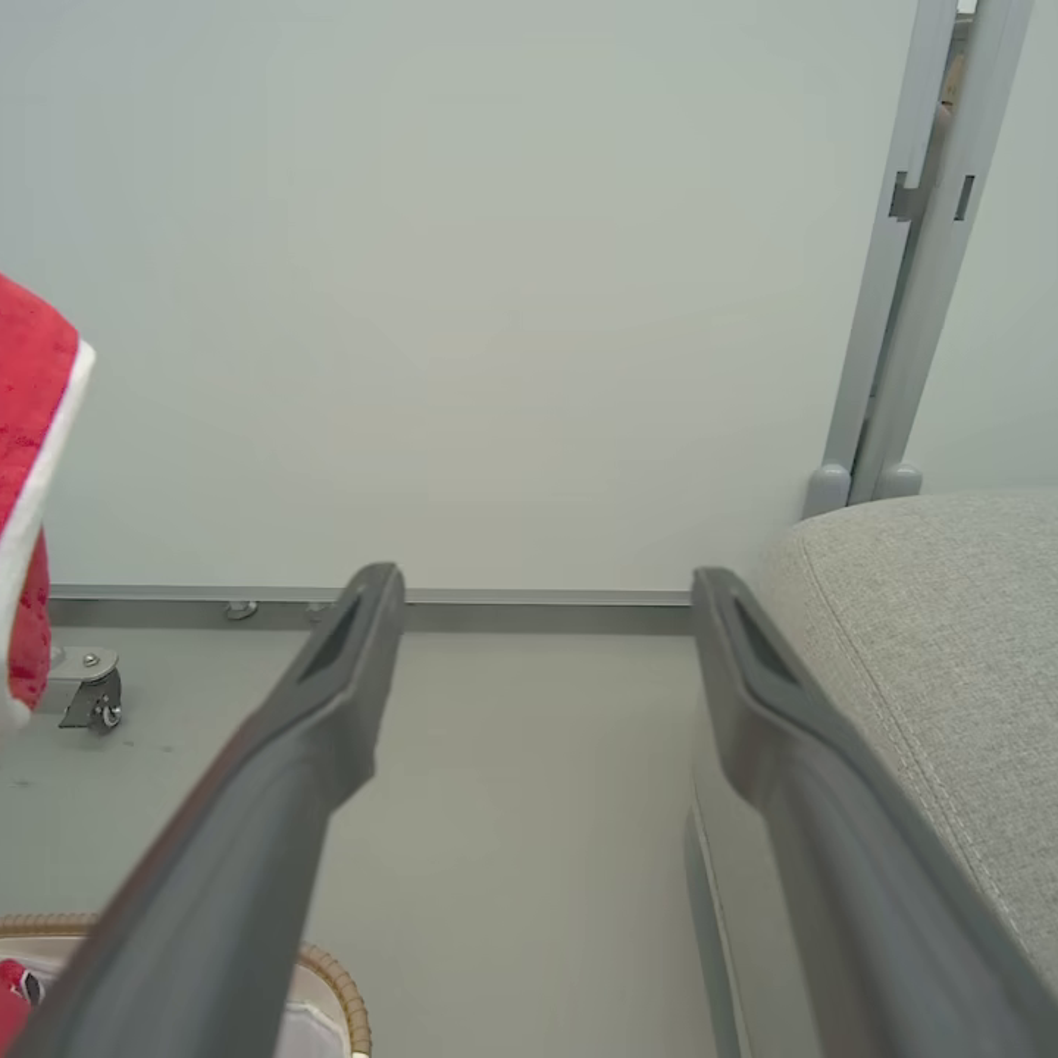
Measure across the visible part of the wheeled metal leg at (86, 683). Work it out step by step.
Real span ≈ 7.7 cm
Opposite edges: (78, 727), (93, 649)
Apparent span = √((93 - 78)² + (727 - 649)²) = 79 px
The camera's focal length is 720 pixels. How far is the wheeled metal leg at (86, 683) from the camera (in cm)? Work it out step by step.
Depth = focal length × real span / apparent span = 720 × 7.7 / 79 = 70.2 cm
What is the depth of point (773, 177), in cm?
58.3
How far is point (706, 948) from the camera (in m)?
0.543
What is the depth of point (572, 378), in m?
0.678
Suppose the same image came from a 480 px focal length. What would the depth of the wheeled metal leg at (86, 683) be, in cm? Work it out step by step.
Depth = focal length × real span / apparent span = 480 × 7.7 / 79 = 46.8 cm
